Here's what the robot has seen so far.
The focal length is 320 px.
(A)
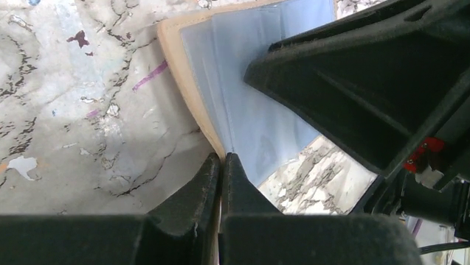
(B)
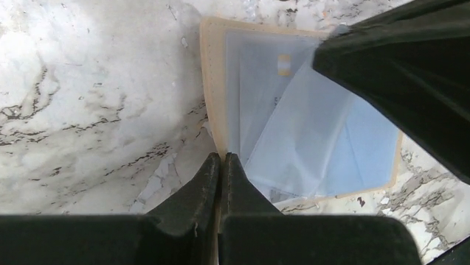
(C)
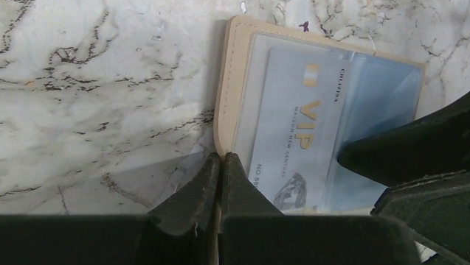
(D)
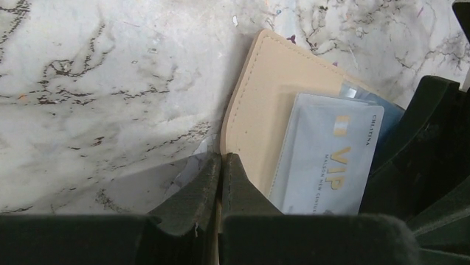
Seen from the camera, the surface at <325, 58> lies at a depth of 18.7 cm.
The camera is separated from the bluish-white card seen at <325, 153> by 17.2 cm.
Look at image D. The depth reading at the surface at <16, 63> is 10.2 cm.
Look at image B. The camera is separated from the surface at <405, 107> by 12.1 cm.
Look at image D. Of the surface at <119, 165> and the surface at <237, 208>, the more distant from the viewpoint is the surface at <119, 165>.
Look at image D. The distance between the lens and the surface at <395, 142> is 19.6 cm.
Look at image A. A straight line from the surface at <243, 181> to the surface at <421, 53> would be 7.8 cm long.
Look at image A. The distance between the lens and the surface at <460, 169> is 11.9 cm.
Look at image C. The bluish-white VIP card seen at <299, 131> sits 17.3 cm from the camera.
